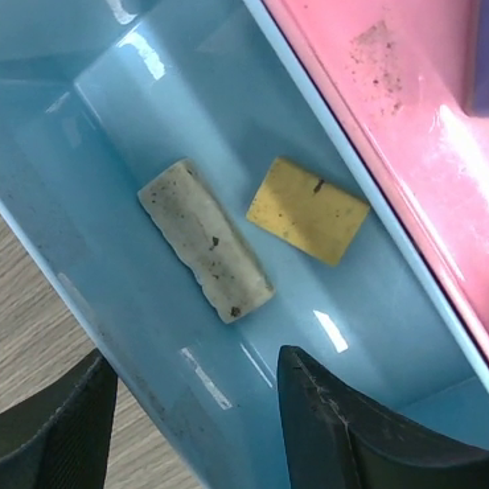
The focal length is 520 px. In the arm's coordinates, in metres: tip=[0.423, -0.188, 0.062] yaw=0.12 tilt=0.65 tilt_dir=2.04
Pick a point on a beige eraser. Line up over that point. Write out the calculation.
Beige eraser: pixel (190, 218)
Where the gripper would land: (227, 315)
Error right in the image ≈ -0.013 m
Error up in the image ≈ 0.034 m
Image right, in the arm's axes = (cos(yaw), sin(yaw)) = (cos(0.12), sin(0.12)) = (0.993, 0.120)
Image up, in the arm's axes = (-sin(yaw), cos(yaw)) = (-0.120, 0.993)
Move = error right × image right + error up × image up = -0.013 × (0.993, 0.120) + 0.034 × (-0.120, 0.993) = (-0.017, 0.032) m
New position = tip + move = (0.423, -0.188) + (-0.017, 0.032) = (0.406, -0.156) m
Length of the move = √((-0.017)² + 0.032²) = 0.036 m
Already lined up (within 0.02 m)? 0.036 ≥ 0.02, so no
